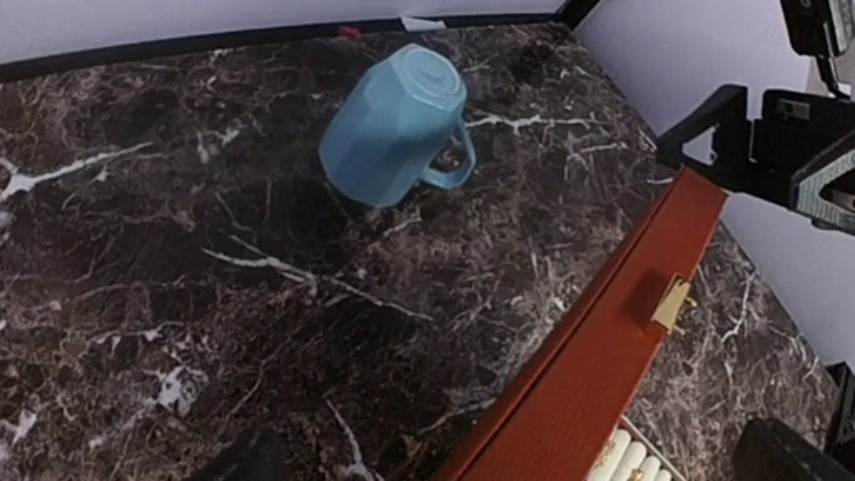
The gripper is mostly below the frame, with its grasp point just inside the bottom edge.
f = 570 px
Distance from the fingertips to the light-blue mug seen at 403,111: 30 cm.
